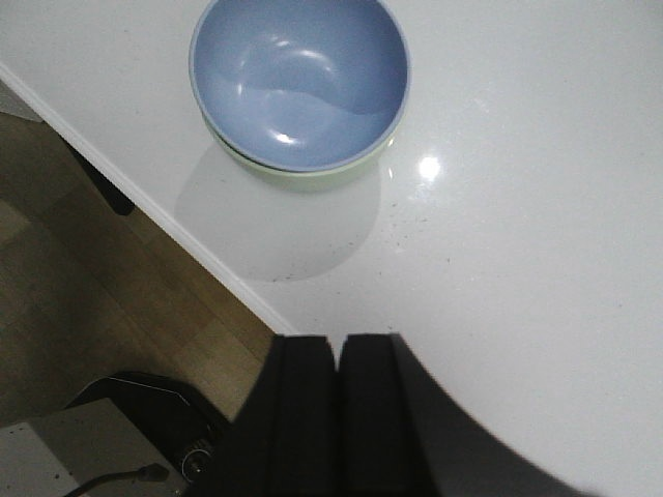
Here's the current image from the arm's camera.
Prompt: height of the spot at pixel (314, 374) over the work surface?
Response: 0.220 meters.

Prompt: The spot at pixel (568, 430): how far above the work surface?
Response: 0.000 meters.

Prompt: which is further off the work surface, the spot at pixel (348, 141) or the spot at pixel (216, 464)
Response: The spot at pixel (216, 464).

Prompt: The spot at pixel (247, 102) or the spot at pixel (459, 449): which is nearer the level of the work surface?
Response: The spot at pixel (247, 102).

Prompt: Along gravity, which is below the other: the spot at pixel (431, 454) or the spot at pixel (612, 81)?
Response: The spot at pixel (612, 81).

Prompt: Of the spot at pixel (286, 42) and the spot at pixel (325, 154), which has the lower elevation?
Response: The spot at pixel (325, 154).

